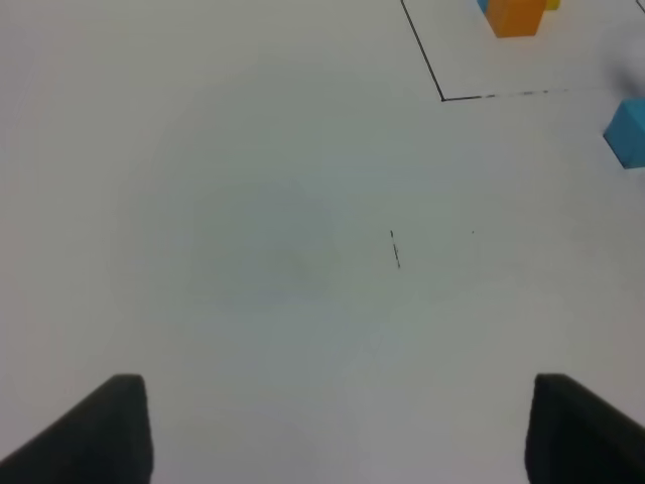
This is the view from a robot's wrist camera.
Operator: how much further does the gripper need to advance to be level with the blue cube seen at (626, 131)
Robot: 37.9 centimeters
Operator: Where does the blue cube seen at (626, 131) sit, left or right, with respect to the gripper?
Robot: right
